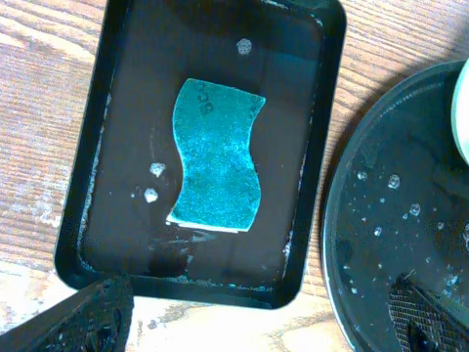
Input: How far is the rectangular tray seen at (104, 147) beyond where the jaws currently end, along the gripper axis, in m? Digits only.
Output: 0.17
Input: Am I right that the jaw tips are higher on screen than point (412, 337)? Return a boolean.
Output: true
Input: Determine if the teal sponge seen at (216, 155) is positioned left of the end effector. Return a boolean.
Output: true
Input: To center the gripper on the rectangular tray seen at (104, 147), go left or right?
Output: left
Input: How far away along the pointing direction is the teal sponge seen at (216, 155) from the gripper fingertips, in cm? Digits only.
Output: 19
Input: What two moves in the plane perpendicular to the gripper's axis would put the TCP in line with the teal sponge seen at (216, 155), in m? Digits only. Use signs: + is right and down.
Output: (-0.04, 0.03)
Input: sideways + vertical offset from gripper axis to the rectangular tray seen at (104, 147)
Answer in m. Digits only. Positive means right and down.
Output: (-0.13, 0.02)
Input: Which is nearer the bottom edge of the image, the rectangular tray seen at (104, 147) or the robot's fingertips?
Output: the robot's fingertips
